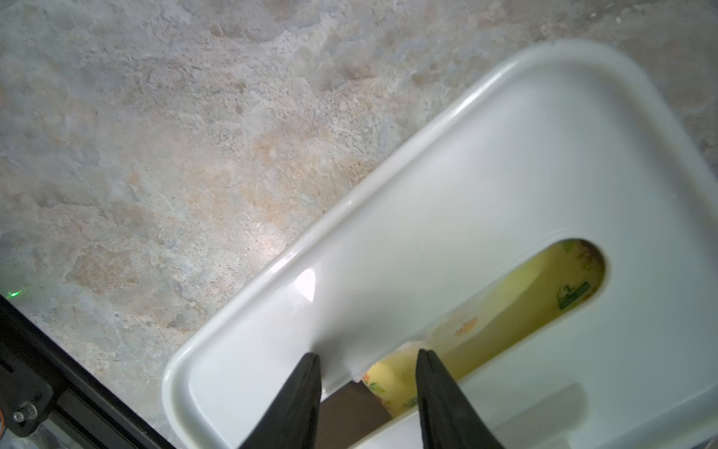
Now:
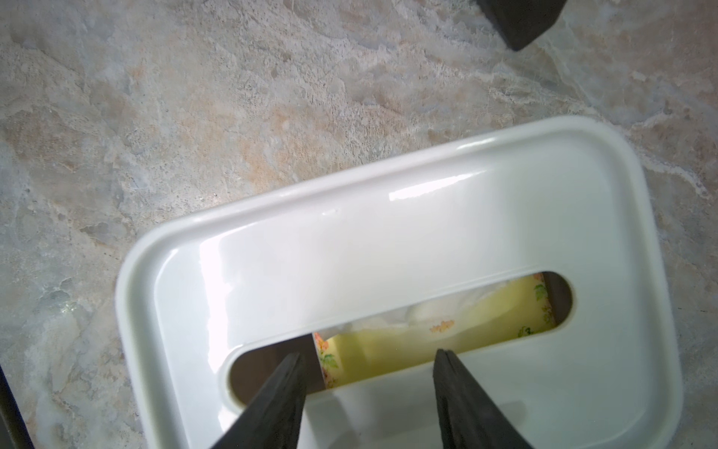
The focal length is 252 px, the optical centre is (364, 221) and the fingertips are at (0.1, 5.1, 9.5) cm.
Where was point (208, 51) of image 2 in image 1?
[175, 124]
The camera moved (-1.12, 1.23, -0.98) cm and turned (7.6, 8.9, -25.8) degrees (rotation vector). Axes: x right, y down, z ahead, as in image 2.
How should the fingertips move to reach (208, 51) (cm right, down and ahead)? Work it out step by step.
Match in image 1: (175, 124)
Lens distortion: small, but non-square pixels can throw off triangulation
Depth ≈ 16.6 cm
Right of the camera ≈ -10.4 cm
Down from the camera ≈ -10.5 cm
Offset = (right, down, depth) − fingertips = (-10.4, -10.5, 16.6) − (0.1, 5.1, 9.5) = (-10.5, -15.6, 7.1) cm
If I closed now, would that point be between the fingertips? no
